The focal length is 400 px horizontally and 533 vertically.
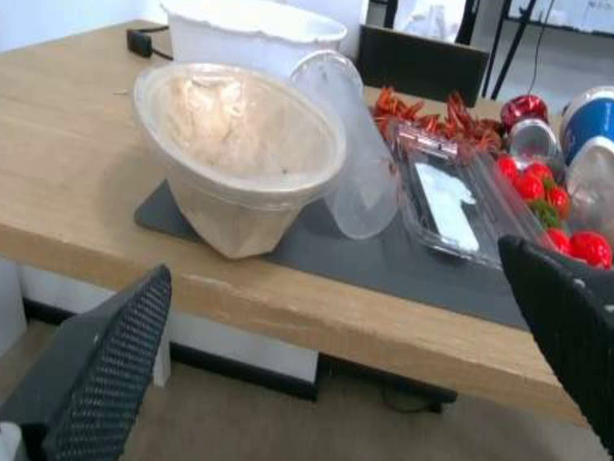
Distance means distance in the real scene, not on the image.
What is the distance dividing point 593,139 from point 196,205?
0.415 meters

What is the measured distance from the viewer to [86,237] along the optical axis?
0.838ft

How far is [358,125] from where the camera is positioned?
12.06 inches

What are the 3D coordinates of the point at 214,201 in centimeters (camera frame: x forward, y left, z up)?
(22.8, 5.3, 1.2)

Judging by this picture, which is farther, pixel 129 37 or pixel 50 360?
pixel 129 37

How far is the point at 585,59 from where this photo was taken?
252.4cm

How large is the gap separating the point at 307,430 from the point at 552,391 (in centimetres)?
89.5

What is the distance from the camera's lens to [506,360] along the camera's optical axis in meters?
0.233

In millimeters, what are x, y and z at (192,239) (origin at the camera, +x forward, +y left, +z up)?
(272, 78, -5)

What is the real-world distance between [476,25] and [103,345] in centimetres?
268.2

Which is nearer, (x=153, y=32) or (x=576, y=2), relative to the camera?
(x=153, y=32)

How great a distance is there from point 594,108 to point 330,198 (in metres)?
0.369

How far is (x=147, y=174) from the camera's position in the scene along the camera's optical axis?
0.335 meters

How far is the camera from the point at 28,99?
0.414 meters

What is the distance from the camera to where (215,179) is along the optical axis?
198 mm

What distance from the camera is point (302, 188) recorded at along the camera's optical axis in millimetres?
209

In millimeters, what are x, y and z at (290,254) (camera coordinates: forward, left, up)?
(278, 11, -13)

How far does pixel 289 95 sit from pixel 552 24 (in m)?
2.485

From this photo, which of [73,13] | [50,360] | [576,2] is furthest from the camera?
[576,2]

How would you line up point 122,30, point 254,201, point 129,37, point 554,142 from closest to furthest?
point 254,201
point 554,142
point 129,37
point 122,30

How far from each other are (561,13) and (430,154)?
237.6 centimetres

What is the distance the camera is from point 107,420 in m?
0.083

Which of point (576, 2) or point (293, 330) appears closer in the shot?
point (293, 330)
